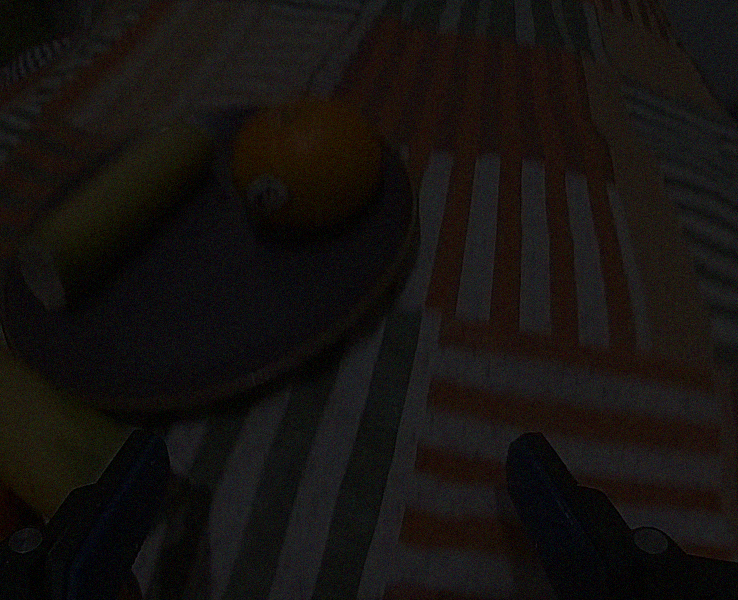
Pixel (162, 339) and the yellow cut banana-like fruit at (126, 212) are 6.3 centimetres apart.
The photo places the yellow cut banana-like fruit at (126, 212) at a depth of 19.3 centimetres.
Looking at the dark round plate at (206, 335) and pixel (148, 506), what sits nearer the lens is pixel (148, 506).
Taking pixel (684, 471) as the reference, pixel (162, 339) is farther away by 3.4 centimetres.
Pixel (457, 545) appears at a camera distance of 12.2 centimetres.
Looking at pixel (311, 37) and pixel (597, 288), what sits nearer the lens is pixel (597, 288).
